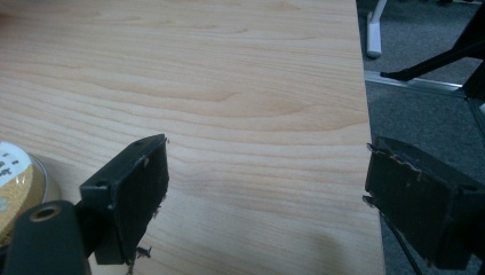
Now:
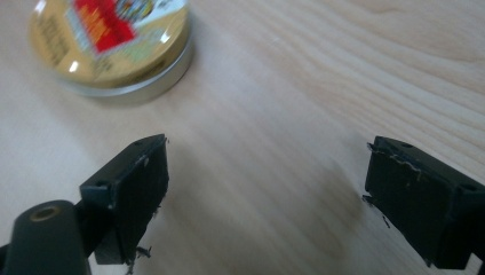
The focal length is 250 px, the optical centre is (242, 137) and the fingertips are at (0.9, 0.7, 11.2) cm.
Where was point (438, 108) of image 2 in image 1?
[294, 154]
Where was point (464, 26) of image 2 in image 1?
[285, 88]
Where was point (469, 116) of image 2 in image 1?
[317, 151]
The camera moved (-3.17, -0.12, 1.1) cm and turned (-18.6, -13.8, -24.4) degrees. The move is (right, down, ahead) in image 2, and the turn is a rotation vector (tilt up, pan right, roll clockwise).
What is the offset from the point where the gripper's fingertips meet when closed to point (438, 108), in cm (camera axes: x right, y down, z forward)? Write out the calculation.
Same point in image 1: (294, 154)
Lens distortion: small
With the camera's turn undone = (294, 154) rotated by (18.6, 13.8, 24.4) degrees = (366, 108)
Disparity in x = 366 - 438 = -72 px
Pixels from centre = 366 - 242 = 124 px
Depth = (focal length * move right - pixels from centre * move ahead) / disparity = (250 * (-3.17) - 124 * 1.1) / (-72) = (-792.5 - 136.4) / (-72) = -928.9 / (-72) = 12.9 cm
Right of the camera ≈ 10.3 cm
Down from the camera ≈ -1.5 cm
From the fingertips = (right, down, depth) - fingertips = (10.3, -1.5, 12.9) - (0.9, 0.7, 11.2) = (9.4, -2.2, 1.7) cm
Would the fingertips close on that exact spot? no
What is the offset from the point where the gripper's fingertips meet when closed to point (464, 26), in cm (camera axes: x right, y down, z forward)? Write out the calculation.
Same point in image 1: (285, 88)
Lens distortion: small
With the camera's turn undone = (285, 88) rotated by (18.6, 13.8, 24.4) degrees = (399, 31)
Disparity in x = 399 - 464 = -65 px
Pixels from centre = 399 - 242 = 157 px
Depth = (focal length * move right - pixels from centre * move ahead) / disparity = (250 * (-3.17) - 157 * 1.1) / (-65) = (-792.5 - 172.7) / (-65) = -965.2 / (-65) = 14.8 cm
Right of the camera ≈ 13.3 cm
Down from the camera ≈ -6.6 cm
From the fingertips = (right, down, depth) - fingertips = (13.3, -6.6, 14.8) - (0.9, 0.7, 11.2) = (12.4, -7.3, 3.6) cm
Would the fingertips close on that exact spot? no
